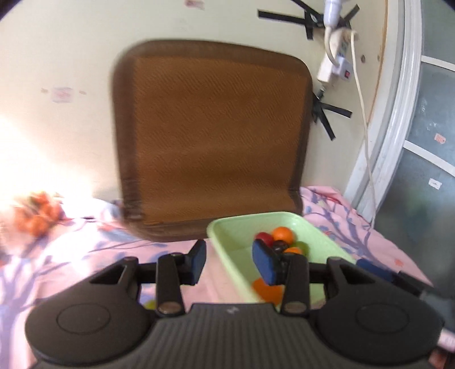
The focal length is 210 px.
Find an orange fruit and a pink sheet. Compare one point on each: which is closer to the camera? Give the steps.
Orange fruit: at (281, 233), depth ≈ 32.9 cm
Pink sheet: at (78, 247), depth ≈ 24.9 cm
Depths: 24.9 < 32.9
Closer: pink sheet
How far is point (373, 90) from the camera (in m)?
0.477
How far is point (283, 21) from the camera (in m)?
0.303
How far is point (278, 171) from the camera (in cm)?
44.8
